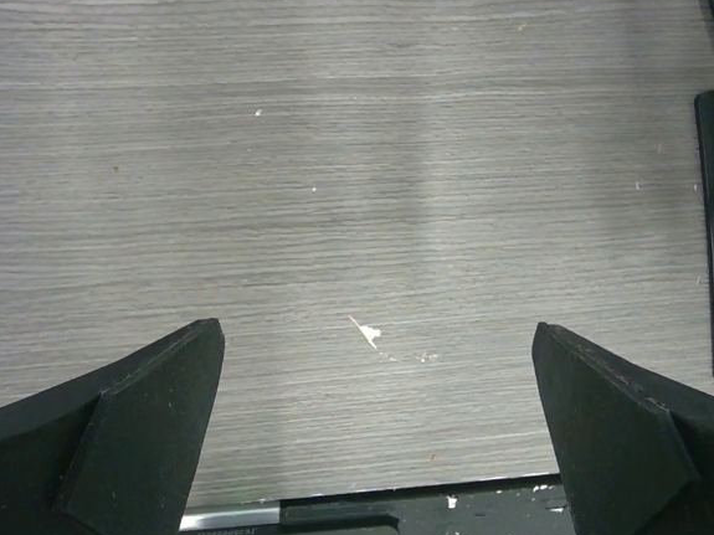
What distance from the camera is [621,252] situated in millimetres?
292

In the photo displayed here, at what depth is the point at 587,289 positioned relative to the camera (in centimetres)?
29.6

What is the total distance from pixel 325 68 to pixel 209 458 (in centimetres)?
22.0

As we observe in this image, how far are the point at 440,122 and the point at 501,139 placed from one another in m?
0.03

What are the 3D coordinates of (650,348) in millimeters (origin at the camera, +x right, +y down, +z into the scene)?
(174, 48, 307)

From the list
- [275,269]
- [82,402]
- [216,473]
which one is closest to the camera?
[82,402]

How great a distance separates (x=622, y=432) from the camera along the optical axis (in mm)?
92

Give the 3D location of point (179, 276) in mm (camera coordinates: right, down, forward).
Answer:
(-91, 4, 281)

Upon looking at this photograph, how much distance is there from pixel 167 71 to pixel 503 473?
28.9 centimetres

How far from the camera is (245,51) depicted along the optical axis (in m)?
0.26

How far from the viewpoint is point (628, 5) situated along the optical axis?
0.26 meters

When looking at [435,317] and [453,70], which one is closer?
[453,70]

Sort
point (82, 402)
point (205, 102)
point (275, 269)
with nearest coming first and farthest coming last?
point (82, 402) → point (205, 102) → point (275, 269)

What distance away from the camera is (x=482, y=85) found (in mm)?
267

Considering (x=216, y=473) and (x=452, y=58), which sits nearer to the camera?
(x=452, y=58)

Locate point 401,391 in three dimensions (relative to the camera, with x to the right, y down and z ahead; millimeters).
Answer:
(26, 70, 304)

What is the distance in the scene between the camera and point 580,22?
263 mm

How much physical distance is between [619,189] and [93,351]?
29.4 centimetres

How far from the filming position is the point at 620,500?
0.09 m

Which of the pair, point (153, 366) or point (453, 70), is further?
point (453, 70)

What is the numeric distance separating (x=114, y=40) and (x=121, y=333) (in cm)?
14.4

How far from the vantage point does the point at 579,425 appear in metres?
0.11

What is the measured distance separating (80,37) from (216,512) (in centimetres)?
25.9
